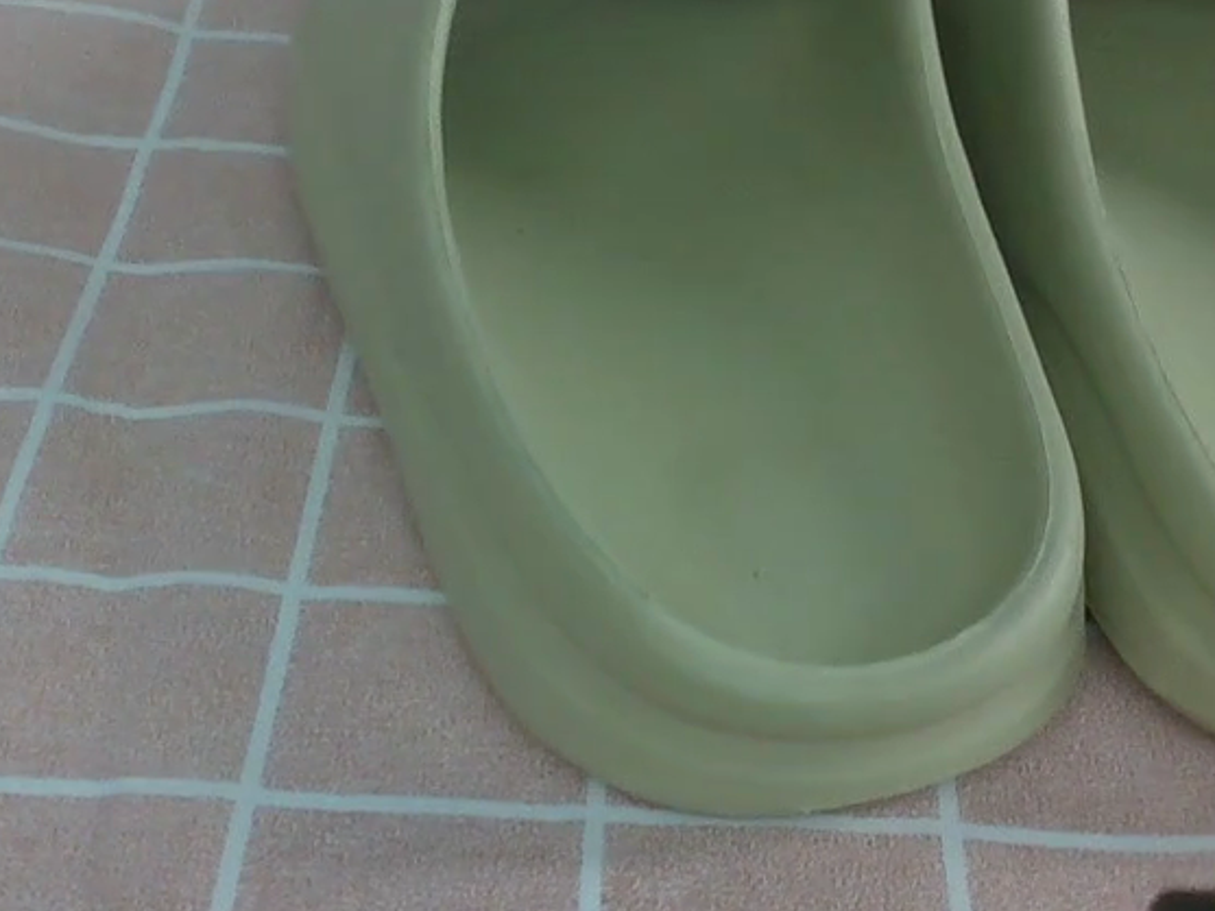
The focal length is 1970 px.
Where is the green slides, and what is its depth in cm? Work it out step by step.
Position in the image: (762, 295)
Edges: (371, 389), (984, 216)
Size in the image = sqrt((984 - 371)^2 + (389 - 216)^2) = 637 px
Physical size ≈ 9.7 cm
Distance from the camera = focal length * physical size / size in the image = 1970 * 9.7 / 637 = 30.0 cm
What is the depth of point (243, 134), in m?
0.39
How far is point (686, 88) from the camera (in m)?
0.36
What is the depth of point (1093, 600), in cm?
28.1
